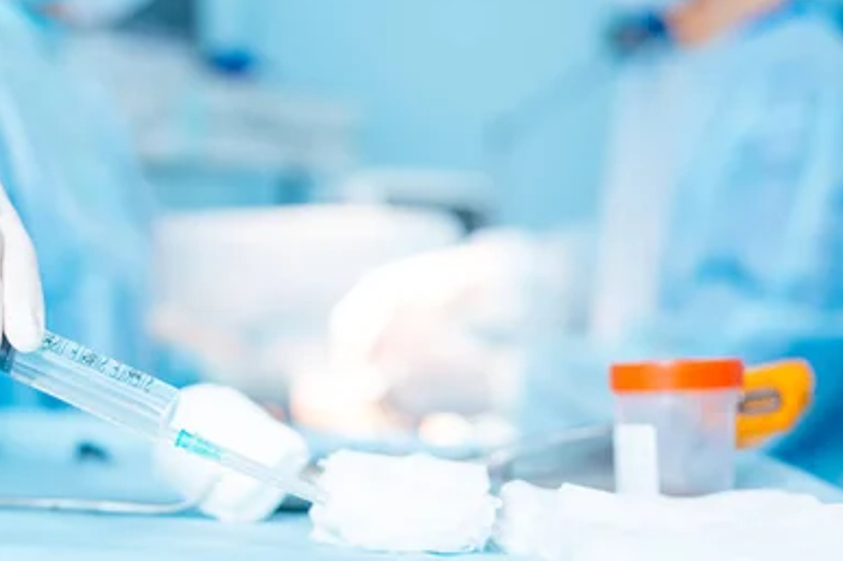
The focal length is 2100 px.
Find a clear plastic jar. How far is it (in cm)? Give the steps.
Pixel: (675, 426)
Endpoints: (656, 492), (697, 361)
Apparent size = sqrt((697 - 656)^2 + (492 - 361)^2) = 137 px
Real size: about 6.1 cm
Depth = focal length * real size / apparent size = 2100 * 6.1 / 137 = 93.5 cm
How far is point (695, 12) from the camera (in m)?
1.899
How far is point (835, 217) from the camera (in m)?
1.540
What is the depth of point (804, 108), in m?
1.594
